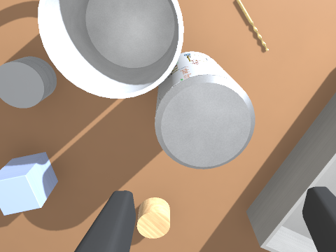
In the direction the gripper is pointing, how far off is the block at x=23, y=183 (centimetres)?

13.5 cm.

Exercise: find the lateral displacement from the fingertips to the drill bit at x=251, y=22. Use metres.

0.050 m right.

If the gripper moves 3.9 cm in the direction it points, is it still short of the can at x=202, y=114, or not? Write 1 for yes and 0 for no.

1

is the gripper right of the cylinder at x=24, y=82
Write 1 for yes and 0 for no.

1

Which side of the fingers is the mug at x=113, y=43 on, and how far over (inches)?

3.2 in left.

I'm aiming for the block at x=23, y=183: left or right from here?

Left.

